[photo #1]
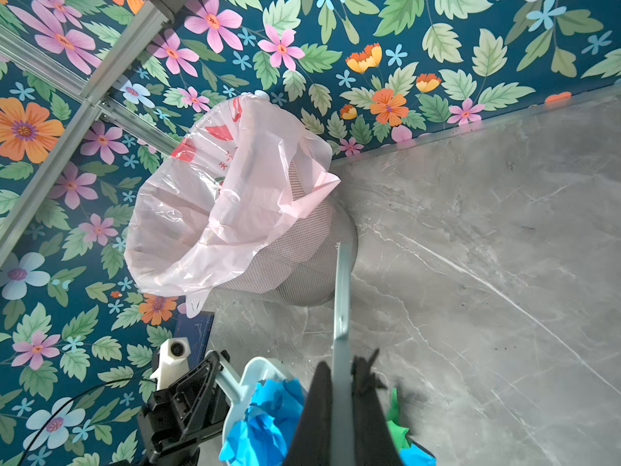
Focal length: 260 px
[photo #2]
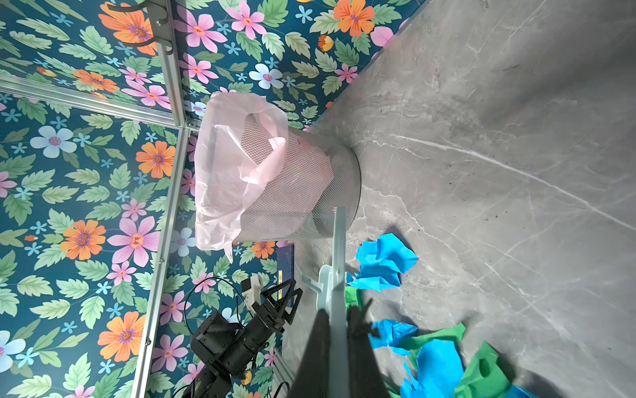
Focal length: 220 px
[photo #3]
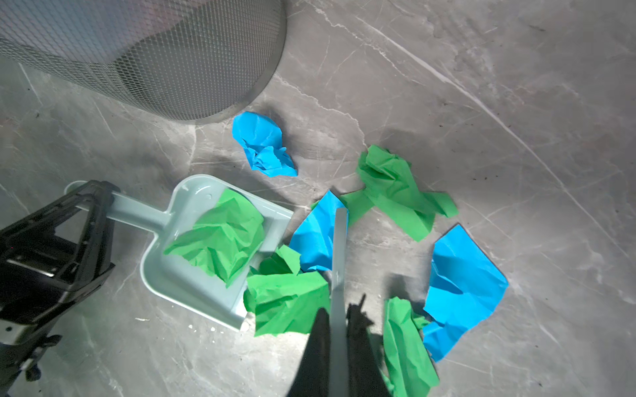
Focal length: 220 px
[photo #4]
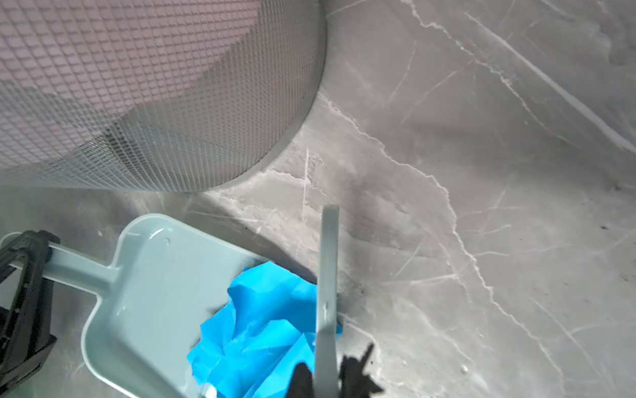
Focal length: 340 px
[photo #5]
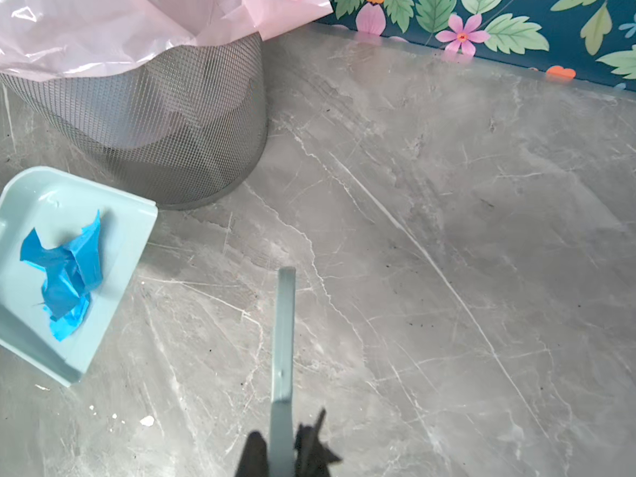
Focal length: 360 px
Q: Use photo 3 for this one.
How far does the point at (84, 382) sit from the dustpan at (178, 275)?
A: Approximately 18.0 cm
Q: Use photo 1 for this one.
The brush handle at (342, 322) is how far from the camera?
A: Approximately 10.9 cm
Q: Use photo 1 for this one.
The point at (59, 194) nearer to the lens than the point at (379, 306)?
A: Nope
